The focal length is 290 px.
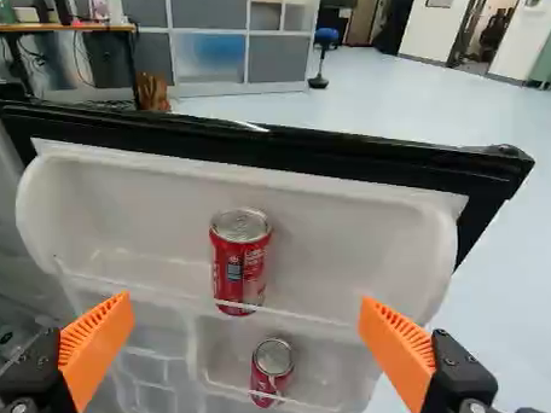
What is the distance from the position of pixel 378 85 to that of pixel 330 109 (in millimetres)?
1803

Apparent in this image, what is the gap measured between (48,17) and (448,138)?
369.1 centimetres

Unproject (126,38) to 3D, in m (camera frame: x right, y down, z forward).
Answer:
(-1.317, -1.476, 2.583)

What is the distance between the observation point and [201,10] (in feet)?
10.350

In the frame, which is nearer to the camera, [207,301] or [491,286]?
[207,301]

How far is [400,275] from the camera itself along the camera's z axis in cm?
26.3

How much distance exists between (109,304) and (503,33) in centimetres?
859.3

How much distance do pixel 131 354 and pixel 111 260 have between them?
14.8 cm

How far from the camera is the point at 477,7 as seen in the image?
6.639 m

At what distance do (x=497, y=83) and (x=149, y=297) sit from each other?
7407 mm

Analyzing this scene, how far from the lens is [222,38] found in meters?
3.400

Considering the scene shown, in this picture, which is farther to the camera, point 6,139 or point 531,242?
point 531,242

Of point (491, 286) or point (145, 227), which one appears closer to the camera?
point (145, 227)

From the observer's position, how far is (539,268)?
1.451 meters

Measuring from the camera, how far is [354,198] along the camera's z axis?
250mm

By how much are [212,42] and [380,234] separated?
12.098 ft

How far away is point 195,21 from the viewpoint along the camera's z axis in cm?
317.2

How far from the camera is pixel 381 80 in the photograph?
5.311 meters

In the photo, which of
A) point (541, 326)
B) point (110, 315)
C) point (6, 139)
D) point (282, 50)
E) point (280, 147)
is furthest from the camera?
point (282, 50)

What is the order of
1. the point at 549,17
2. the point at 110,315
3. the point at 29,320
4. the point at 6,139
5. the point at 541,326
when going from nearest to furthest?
1. the point at 110,315
2. the point at 6,139
3. the point at 29,320
4. the point at 541,326
5. the point at 549,17

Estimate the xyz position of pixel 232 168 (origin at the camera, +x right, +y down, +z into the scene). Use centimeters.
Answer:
(-3.8, -3.3, 25.9)

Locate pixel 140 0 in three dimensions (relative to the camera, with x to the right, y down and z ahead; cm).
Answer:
(-129.5, -196.3, 285.0)

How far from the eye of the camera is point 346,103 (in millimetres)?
3814
